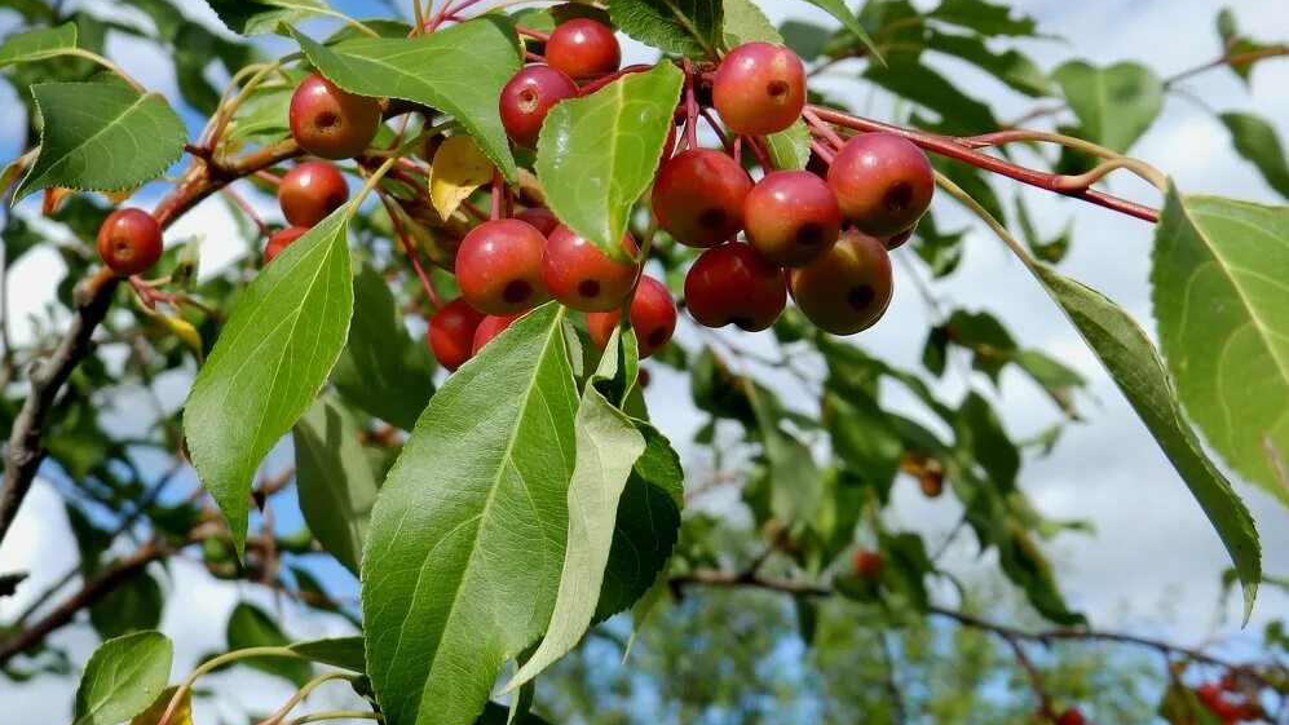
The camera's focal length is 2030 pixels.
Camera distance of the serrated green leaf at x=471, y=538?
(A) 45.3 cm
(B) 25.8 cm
B

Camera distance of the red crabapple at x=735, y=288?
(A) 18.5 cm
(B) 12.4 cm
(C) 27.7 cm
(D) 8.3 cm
C

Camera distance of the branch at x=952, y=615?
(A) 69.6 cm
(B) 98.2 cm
A

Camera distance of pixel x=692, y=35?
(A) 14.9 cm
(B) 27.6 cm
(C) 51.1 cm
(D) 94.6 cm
B

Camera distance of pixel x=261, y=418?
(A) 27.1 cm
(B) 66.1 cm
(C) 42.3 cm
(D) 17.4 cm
A

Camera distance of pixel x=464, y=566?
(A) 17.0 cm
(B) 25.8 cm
B

